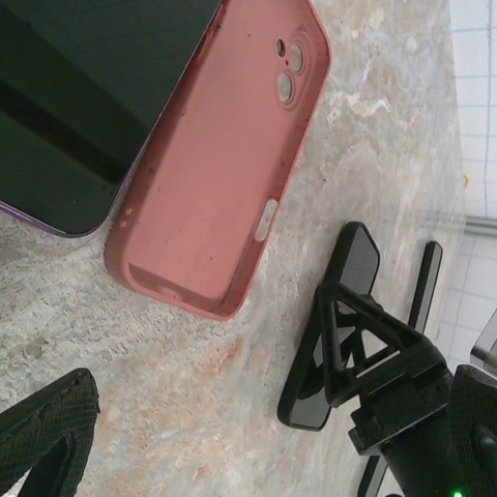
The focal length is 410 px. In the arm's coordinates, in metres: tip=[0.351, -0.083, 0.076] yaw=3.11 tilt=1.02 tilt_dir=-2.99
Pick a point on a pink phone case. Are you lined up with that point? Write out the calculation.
Pink phone case: pixel (186, 242)
Spot straight below the gripper: (90, 317)
Error right in the picture ≈ 0.043 m
Error up in the picture ≈ 0.014 m
Picture right, in the arm's axes = (cos(yaw), sin(yaw)) = (cos(3.11), sin(3.11)) = (-1.000, 0.032)
Picture up, in the arm's axes = (-sin(yaw), cos(yaw)) = (-0.032, -1.000)
Move = error right × picture right + error up × picture up = 0.043 × (-1.000, 0.032) + 0.014 × (-0.032, -1.000) = (-0.043, -0.013) m
Target = tip + move = (0.351, -0.083) + (-0.043, -0.013) = (0.308, -0.096) m
Distance to move = √((-0.043)² + (-0.013)²) = 0.045 m
Lined up (within 0.02 m)? 0.045 ≥ 0.02, so no
